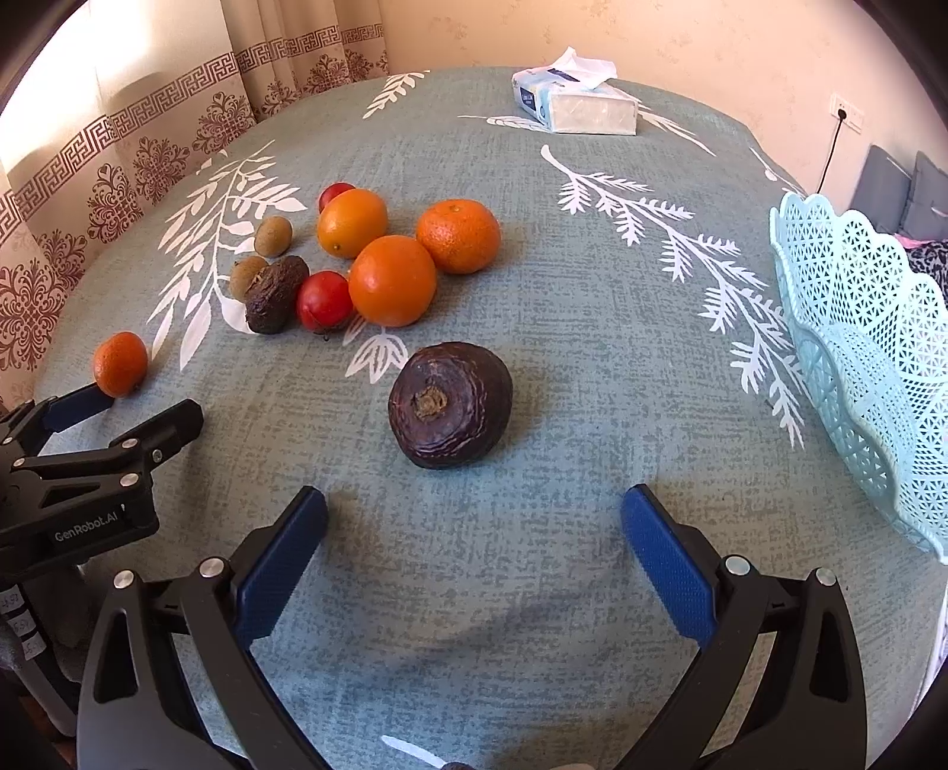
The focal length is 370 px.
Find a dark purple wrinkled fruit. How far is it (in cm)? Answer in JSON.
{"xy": [451, 404], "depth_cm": 10.6}
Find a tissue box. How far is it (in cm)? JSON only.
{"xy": [578, 104], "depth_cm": 23.9}
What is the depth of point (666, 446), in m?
0.114
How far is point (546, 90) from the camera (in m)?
0.234
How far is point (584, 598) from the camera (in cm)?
8.9
